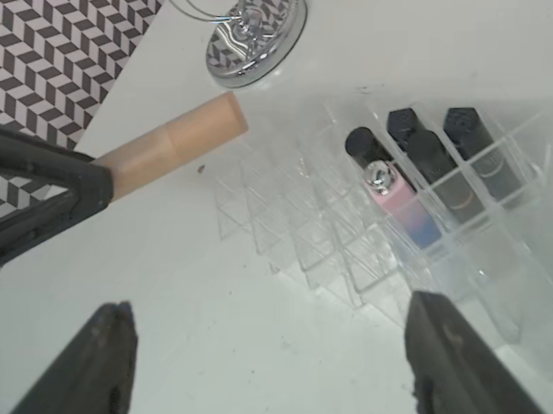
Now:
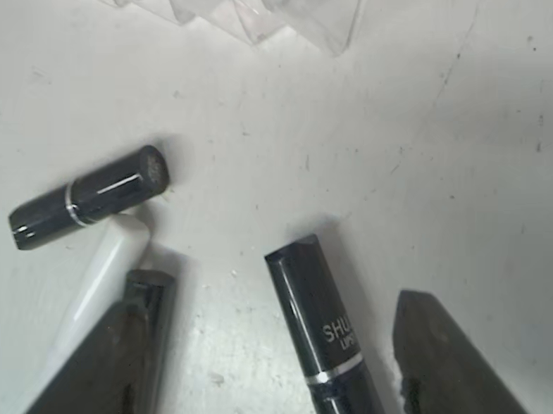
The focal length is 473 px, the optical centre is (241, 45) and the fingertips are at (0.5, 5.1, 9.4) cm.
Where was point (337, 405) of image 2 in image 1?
out of view
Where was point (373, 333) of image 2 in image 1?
out of view
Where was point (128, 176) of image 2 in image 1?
out of view
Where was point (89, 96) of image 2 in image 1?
[329, 376]
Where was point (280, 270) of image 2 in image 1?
out of view
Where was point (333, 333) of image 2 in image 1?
out of view
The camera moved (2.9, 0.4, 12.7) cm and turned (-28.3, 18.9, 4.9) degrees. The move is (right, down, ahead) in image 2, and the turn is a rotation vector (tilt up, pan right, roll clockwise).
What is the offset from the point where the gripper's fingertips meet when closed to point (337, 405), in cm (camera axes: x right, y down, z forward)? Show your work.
In image 1: out of view, so can't triangulate
Depth ≈ 14.8 cm
Right of the camera ≈ 3.0 cm
Down from the camera ≈ 10.5 cm
From the fingertips = (right, down, depth) − fingertips = (3.0, 10.5, 14.8) − (0.5, 5.1, 9.4) = (2.5, 5.4, 5.4) cm
Is that point where the fingertips would close? no
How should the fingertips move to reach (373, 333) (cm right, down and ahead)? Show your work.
In image 1: out of view, so can't triangulate
Depth ≈ 16.1 cm
Right of the camera ≈ 4.4 cm
Down from the camera ≈ 9.1 cm
From the fingertips = (right, down, depth) − fingertips = (4.4, 9.1, 16.1) − (0.5, 5.1, 9.4) = (3.9, 4.0, 6.7) cm
Is that point where the fingertips would close? no
